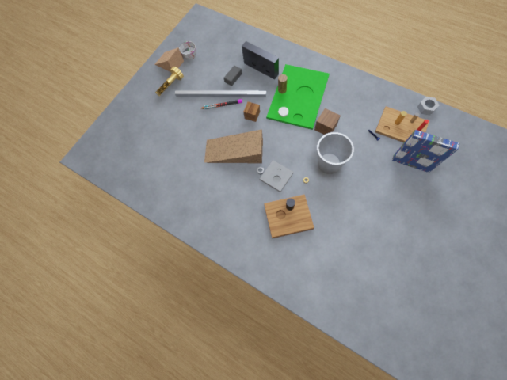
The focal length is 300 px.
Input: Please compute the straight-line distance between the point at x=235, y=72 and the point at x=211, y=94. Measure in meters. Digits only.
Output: 0.091
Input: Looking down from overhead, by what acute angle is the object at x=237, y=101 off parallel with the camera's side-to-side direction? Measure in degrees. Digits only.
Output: 9
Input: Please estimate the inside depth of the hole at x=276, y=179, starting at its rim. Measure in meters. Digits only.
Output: 0.006
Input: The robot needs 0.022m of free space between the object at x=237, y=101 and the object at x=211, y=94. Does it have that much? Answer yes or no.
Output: no
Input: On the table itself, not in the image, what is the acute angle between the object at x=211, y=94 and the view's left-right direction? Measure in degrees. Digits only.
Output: 3
